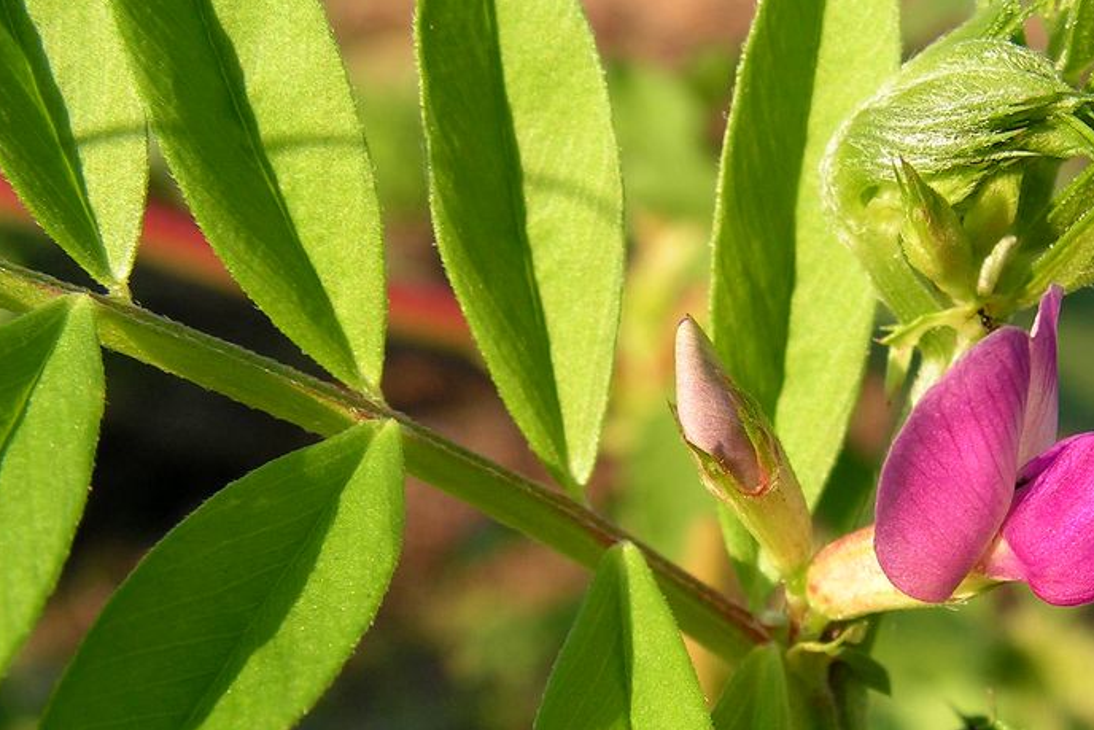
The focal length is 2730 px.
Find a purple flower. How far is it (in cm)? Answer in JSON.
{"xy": [1012, 481], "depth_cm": 11.7}
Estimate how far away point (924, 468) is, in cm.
11.5
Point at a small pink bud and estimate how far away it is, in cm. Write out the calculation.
Position in the image: (740, 454)
Edges: (676, 330), (800, 571)
Size in the image = √((800 - 676)² + (571 - 330)²) = 271 px
Actual size ≈ 1.2 cm
Distance from the camera = focal length × actual size / size in the image = 2730 × 1.2 / 271 = 12.1 cm
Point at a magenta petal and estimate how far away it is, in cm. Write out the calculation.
Position in the image: (954, 468)
Edges: (903, 592), (1012, 328)
Size in the image = √((1012 - 903)² + (592 - 328)²) = 286 px
Actual size ≈ 1.2 cm
Distance from the camera = focal length × actual size / size in the image = 2730 × 1.2 / 286 = 11.5 cm
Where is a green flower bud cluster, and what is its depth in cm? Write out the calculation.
Position in the image: (958, 178)
Edges: (897, 344), (1021, 3)
Size in the image = √((1021 - 897)² + (344 - 3)²) = 363 px
Actual size ≈ 1.6 cm
Distance from the camera = focal length × actual size / size in the image = 2730 × 1.6 / 363 = 12.0 cm
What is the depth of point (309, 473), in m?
0.12
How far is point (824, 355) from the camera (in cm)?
14.2
